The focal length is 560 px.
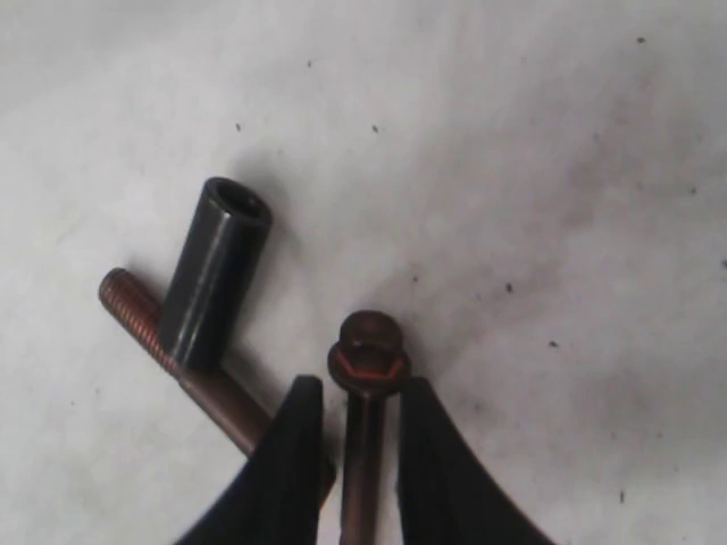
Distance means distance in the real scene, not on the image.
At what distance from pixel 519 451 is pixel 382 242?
0.190 ft

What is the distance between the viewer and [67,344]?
0.481 ft

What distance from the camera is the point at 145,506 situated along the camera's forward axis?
15.6 cm

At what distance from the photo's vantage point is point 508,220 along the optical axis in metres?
0.12

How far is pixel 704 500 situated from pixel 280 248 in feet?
0.36

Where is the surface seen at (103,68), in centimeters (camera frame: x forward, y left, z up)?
(12.5, 5.9, 3.9)

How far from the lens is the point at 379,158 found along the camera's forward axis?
0.387ft

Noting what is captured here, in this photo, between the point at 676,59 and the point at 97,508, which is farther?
the point at 97,508

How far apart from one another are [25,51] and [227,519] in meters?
0.11

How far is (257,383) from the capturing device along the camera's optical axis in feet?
0.45

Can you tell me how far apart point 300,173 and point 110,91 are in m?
0.05

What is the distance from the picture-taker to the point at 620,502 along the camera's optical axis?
5.09 inches

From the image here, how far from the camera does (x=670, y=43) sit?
10.3 centimetres

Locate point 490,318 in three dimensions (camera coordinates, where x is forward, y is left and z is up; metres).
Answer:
(0.123, -0.026, -0.016)

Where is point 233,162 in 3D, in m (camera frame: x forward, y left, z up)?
(0.125, 0.031, 0.018)

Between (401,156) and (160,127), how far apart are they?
55mm

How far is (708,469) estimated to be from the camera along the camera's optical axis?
12.3 centimetres

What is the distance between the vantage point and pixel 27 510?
0.544 feet

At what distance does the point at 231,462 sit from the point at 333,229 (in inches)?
2.72
